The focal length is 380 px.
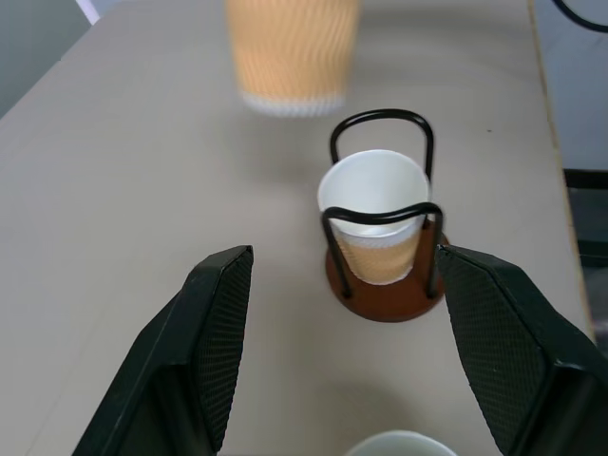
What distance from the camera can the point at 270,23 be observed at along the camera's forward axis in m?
0.18

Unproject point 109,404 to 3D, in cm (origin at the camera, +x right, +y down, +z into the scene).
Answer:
(-3.0, 2.7, 5.8)

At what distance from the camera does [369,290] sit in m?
0.29

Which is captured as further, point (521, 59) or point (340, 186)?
point (521, 59)

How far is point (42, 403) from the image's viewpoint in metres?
0.31

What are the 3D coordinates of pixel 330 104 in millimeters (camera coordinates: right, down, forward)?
(15, -72, 214)

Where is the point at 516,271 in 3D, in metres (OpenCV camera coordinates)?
(0.044, 0.009, 0.076)

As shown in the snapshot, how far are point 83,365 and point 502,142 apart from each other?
0.44 meters

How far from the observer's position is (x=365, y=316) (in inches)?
11.34

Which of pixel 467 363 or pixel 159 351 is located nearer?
pixel 159 351

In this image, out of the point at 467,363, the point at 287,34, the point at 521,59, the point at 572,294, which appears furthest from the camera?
the point at 521,59

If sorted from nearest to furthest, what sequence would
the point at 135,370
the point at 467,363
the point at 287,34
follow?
1. the point at 135,370
2. the point at 467,363
3. the point at 287,34

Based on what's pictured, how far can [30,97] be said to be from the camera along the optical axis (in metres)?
0.64

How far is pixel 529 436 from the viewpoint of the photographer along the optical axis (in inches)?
2.53

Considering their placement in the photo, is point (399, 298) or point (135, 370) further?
point (399, 298)

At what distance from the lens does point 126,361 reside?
0.06m

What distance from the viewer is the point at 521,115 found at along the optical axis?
1.237 ft

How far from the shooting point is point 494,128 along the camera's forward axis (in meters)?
0.37

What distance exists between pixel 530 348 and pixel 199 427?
0.06m

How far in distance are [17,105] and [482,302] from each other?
796mm

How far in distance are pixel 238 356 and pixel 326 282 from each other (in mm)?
234

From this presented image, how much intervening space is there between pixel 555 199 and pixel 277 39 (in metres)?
0.28
